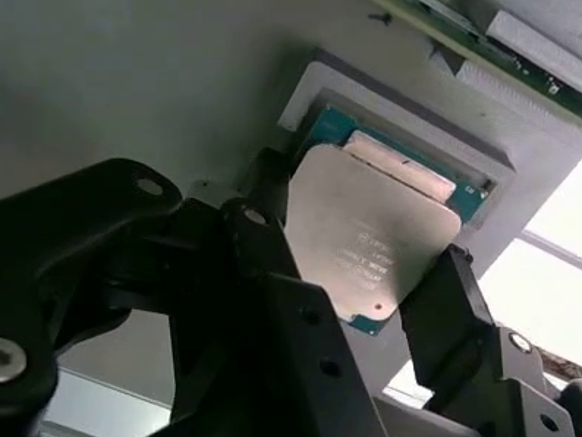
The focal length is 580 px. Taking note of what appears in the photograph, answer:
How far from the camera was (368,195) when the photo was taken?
5.59 inches

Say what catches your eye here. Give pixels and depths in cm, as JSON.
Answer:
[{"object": "cpu", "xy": [368, 233], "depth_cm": 14.7}]

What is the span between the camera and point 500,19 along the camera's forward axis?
0.111 m

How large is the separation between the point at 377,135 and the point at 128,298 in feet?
0.223

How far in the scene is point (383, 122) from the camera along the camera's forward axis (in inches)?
5.38

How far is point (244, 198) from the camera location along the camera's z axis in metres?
0.122

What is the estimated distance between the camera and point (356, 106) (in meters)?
0.135

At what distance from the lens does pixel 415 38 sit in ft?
0.452

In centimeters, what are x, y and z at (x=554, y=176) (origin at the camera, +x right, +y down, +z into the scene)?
(7.0, -1.1, 15.1)

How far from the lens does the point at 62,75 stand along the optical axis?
148mm

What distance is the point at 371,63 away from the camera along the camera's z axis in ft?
0.465

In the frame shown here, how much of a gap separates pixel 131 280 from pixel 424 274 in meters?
0.079

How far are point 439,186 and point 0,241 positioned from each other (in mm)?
98

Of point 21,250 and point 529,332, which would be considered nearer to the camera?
point 21,250

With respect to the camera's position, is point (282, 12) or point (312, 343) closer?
point (312, 343)

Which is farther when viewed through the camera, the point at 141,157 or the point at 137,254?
the point at 141,157

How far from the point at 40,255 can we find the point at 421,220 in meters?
0.092

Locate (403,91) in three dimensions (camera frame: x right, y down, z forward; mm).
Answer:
(28, -31, 144)
